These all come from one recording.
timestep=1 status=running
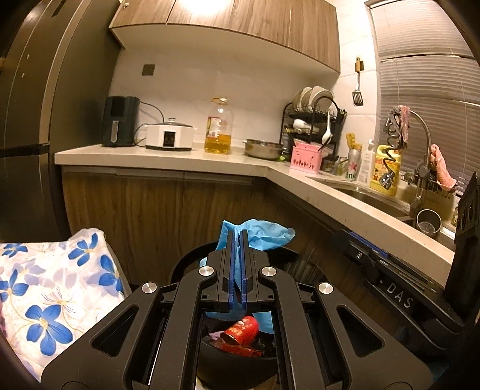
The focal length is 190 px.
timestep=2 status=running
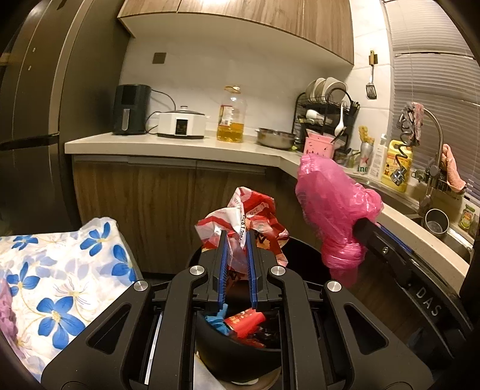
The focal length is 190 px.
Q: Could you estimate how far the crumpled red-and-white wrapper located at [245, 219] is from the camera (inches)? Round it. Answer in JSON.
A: {"value_in": 5}
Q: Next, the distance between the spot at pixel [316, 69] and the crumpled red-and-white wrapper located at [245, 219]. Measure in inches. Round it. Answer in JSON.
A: {"value_in": 62}
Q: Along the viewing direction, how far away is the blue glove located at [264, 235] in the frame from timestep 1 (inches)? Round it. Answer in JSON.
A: {"value_in": 6}
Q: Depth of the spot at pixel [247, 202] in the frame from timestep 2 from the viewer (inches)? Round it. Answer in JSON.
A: {"value_in": 5}
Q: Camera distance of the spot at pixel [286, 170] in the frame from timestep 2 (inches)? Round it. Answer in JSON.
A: {"value_in": 26}
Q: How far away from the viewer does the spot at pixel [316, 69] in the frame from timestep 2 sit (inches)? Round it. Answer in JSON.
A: {"value_in": 45}
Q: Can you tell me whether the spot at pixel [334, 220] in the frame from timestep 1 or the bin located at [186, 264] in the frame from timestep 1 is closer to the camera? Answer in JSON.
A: {"value": "bin located at [186, 264] in the frame from timestep 1"}
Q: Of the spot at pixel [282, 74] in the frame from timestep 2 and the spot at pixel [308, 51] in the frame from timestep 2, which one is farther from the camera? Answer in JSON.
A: {"value": "spot at pixel [282, 74] in the frame from timestep 2"}
